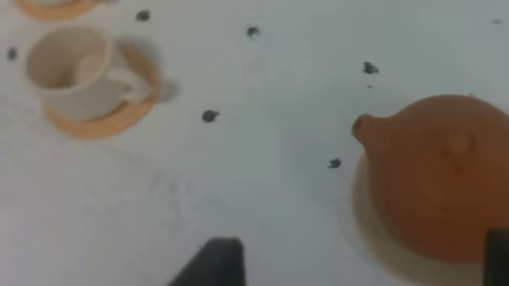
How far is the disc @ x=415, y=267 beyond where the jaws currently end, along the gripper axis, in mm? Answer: That'd be 182 millimeters.
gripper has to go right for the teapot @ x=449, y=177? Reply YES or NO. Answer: YES.
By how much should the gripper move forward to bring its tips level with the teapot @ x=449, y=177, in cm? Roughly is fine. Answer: 16 centimeters from the fingertips.
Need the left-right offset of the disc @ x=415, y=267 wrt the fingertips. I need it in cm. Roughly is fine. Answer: Roughly 4 centimeters right.
